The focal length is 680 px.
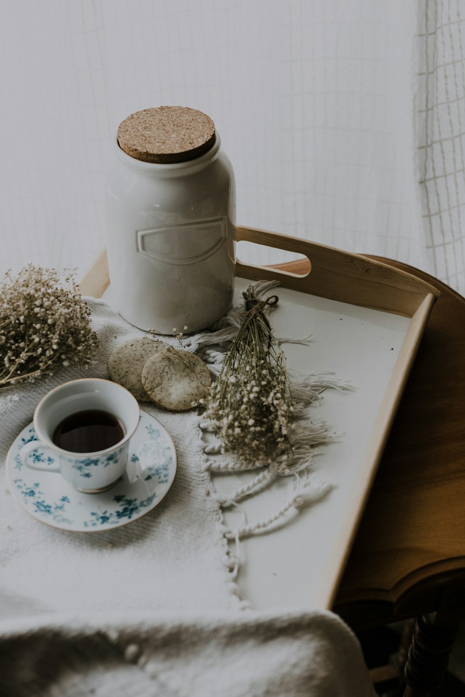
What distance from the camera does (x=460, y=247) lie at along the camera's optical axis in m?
1.69

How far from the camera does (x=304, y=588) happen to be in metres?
0.68

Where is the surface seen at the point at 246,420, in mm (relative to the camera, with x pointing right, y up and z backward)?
(16, -85, -797)

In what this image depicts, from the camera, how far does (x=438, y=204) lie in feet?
5.25

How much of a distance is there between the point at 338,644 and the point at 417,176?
46.1 inches

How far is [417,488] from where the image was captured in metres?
0.81

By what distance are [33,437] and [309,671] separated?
0.41 metres

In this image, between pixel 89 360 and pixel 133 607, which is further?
pixel 89 360

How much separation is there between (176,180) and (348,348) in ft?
1.14

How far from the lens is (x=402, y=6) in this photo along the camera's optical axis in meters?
1.34

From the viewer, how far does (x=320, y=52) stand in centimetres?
141

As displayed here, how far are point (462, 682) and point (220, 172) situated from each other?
3.70 feet

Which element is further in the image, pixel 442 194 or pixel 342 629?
pixel 442 194

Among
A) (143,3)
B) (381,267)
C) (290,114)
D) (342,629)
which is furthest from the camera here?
(290,114)

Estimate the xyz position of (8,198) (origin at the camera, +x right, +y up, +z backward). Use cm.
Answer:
(-51, 34, -153)

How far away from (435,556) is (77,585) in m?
0.38

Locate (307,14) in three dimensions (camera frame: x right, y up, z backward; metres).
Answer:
(0.15, 0.67, -1.35)

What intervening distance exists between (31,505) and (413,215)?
1221mm

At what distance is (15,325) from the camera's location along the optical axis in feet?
2.71

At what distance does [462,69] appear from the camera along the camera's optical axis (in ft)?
4.73

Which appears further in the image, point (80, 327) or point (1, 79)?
point (1, 79)

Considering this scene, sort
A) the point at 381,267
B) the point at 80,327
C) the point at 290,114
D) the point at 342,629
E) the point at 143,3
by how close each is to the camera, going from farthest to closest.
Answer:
the point at 290,114 → the point at 143,3 → the point at 381,267 → the point at 80,327 → the point at 342,629

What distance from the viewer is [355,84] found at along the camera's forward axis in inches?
57.4
